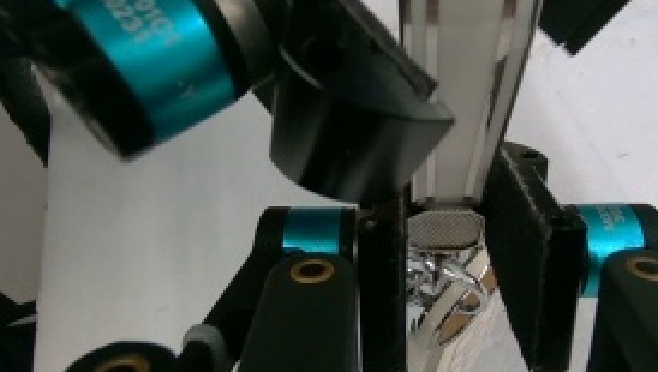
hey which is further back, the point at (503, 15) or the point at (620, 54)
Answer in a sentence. The point at (620, 54) is farther.
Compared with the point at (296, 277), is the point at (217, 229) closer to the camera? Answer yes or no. no
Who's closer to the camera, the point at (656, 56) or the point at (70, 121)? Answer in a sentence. The point at (656, 56) is in front.
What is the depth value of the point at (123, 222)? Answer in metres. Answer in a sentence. The point at (123, 222) sits about 0.296 m away.
